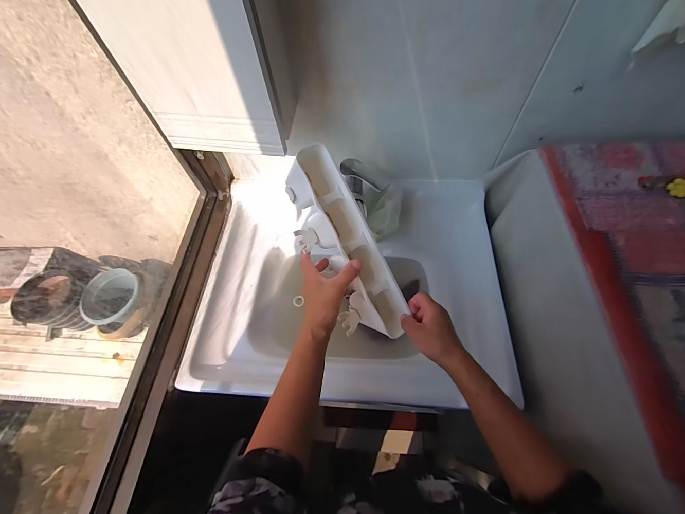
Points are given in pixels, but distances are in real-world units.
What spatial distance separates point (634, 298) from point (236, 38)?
0.583 meters

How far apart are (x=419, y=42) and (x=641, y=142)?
42.9 cm

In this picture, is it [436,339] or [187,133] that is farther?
[187,133]

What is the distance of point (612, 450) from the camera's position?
1.168 ft

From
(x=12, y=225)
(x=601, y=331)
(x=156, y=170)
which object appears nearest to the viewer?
(x=601, y=331)

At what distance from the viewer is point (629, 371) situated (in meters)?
0.345

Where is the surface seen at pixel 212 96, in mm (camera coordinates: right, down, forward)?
(-182, -224, 418)

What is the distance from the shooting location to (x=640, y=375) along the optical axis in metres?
0.339

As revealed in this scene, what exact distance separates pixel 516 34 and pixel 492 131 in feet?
0.541

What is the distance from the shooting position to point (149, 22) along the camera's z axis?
34.6 centimetres

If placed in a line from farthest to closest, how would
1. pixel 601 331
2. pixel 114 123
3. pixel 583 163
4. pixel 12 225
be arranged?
1. pixel 12 225
2. pixel 114 123
3. pixel 583 163
4. pixel 601 331

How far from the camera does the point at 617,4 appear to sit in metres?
0.428

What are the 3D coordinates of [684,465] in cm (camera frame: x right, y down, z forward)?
(34.0, 20.7, 29.7)

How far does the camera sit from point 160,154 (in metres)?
0.716

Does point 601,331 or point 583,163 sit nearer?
point 601,331

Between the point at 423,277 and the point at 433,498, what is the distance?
46.3cm

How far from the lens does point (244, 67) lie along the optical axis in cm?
37.0

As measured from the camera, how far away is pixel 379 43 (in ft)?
1.523

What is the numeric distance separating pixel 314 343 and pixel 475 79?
1.663 feet

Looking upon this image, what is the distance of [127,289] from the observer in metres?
1.197

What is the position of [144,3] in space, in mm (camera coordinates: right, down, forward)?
(-218, -279, 329)

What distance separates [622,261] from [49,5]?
924 millimetres

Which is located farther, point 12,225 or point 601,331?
point 12,225
